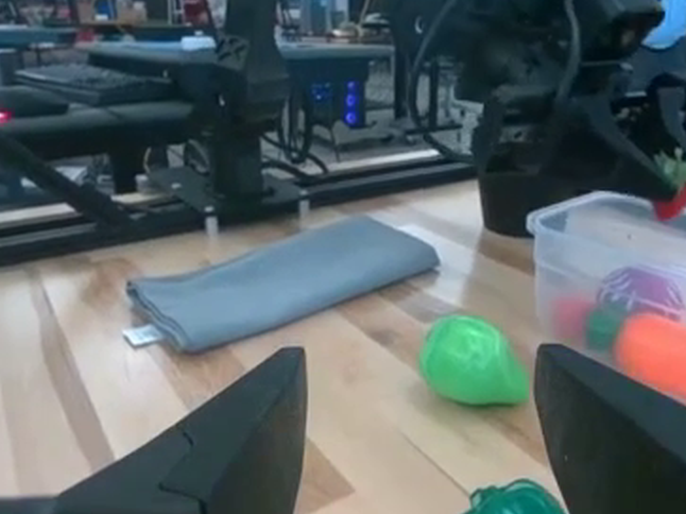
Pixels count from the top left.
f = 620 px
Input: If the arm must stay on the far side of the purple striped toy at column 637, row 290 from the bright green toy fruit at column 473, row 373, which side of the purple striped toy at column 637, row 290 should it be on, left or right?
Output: Right.
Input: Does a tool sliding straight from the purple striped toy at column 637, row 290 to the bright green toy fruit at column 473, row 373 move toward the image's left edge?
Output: Yes.
